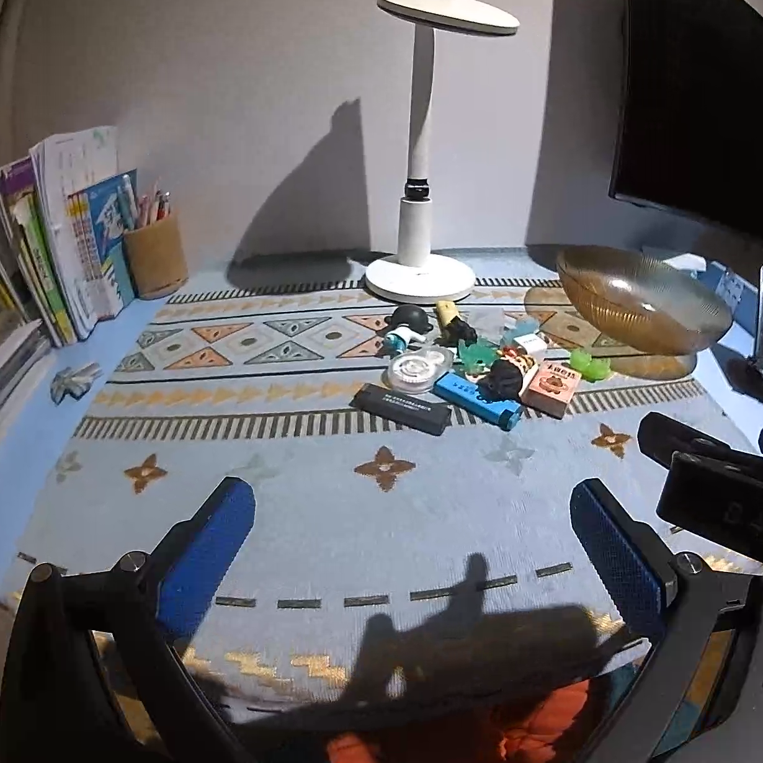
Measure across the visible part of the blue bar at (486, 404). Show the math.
True size ≈ 8.2 cm
Opposite edges: (437, 380), (519, 421)
Apparent size = √((519 - 437)² + (421 - 380)²) = 92 px
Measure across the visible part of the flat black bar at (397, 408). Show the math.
True size ≈ 8.5 cm
Opposite edges: (354, 397), (450, 422)
Apparent size = √((450 - 354)² + (422 - 397)²) = 99 px
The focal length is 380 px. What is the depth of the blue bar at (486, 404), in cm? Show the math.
Distance from the camera = focal length · true size / apparent size = 380 · 8.2 / 92 = 33.9 cm
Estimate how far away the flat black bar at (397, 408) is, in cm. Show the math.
Distance from the camera = focal length · true size / apparent size = 380 · 8.5 / 99 = 32.6 cm
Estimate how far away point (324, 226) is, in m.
0.572
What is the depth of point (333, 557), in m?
0.215
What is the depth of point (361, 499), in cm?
25.4
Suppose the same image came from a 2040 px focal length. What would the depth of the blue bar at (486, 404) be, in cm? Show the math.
Distance from the camera = focal length · true size / apparent size = 2040 · 8.2 / 92 = 181.8 cm
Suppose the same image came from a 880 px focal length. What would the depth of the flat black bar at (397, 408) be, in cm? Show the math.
Distance from the camera = focal length · true size / apparent size = 880 · 8.5 / 99 = 75.6 cm
